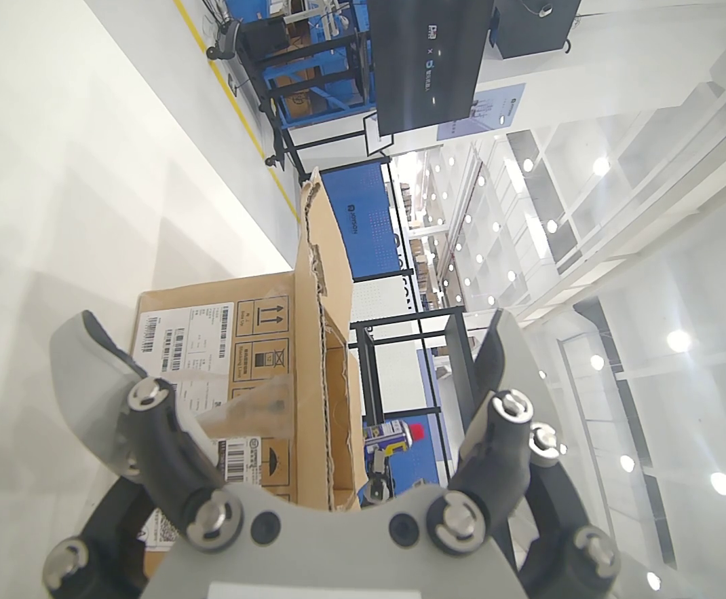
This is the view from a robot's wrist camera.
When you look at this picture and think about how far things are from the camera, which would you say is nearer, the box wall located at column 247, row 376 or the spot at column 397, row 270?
the box wall located at column 247, row 376
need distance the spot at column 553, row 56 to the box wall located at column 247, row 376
about 4.01 metres
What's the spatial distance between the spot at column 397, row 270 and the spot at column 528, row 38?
about 2.36 metres
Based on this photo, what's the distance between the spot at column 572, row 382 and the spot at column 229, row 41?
about 6.00 metres
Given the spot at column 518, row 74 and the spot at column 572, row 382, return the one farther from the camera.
the spot at column 572, row 382
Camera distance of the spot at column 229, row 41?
about 1.90 metres
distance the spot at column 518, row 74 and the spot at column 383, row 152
about 1.42 metres
